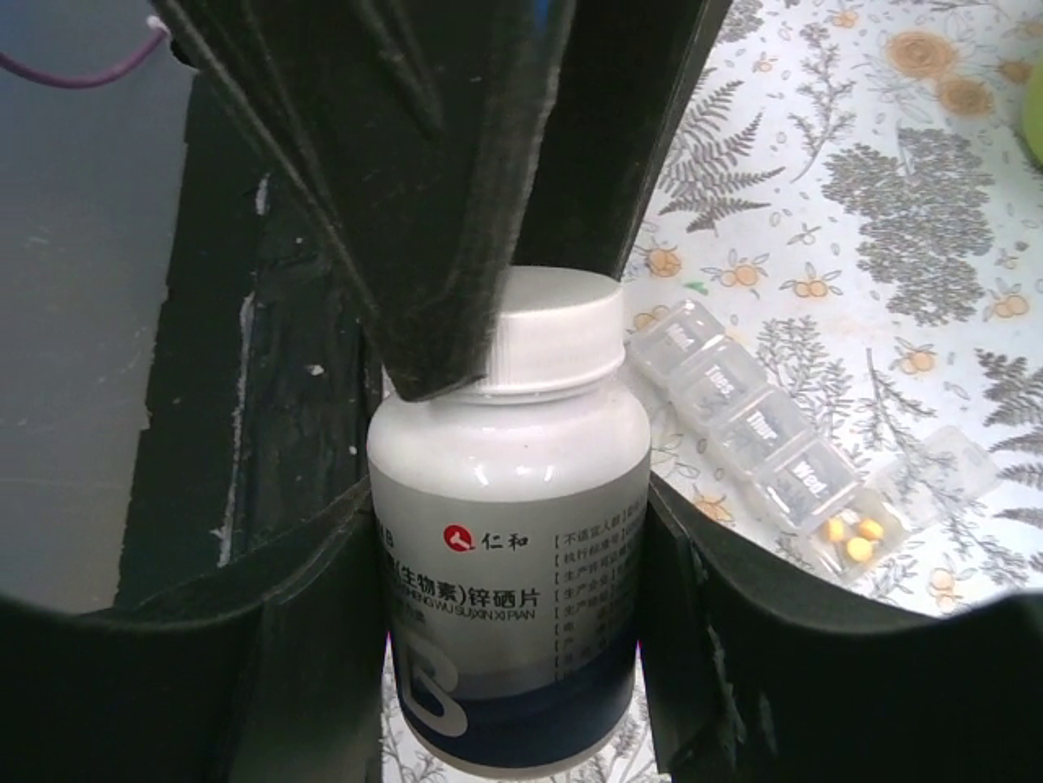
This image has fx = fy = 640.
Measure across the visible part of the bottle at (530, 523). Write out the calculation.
Actual span ≈ 4.4 cm
Edges: (378, 523), (641, 523)
Apparent span = 641 - 378 = 263 px
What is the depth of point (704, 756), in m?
0.086
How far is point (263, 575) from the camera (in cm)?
8.4
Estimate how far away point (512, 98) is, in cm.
6.9
